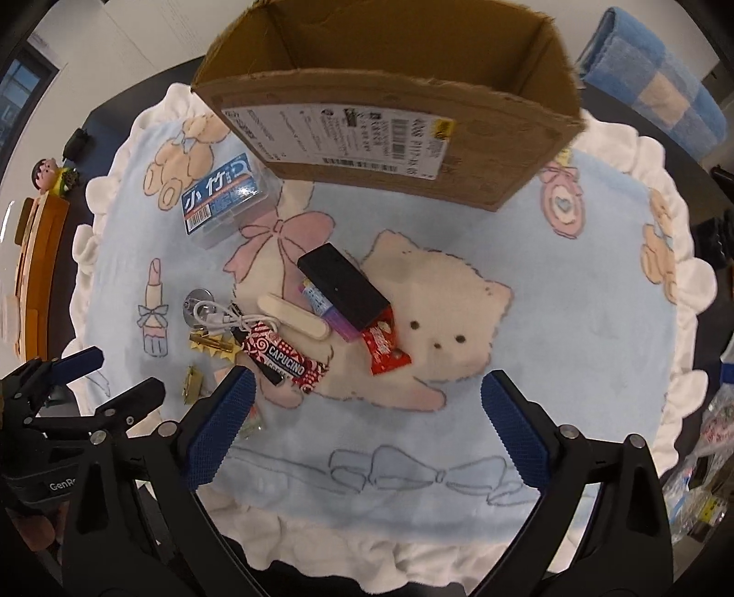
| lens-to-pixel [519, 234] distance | 18 centimeters |
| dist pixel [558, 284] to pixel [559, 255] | 2 centimeters |
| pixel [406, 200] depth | 19 centimeters |
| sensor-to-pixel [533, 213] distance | 18 centimeters |
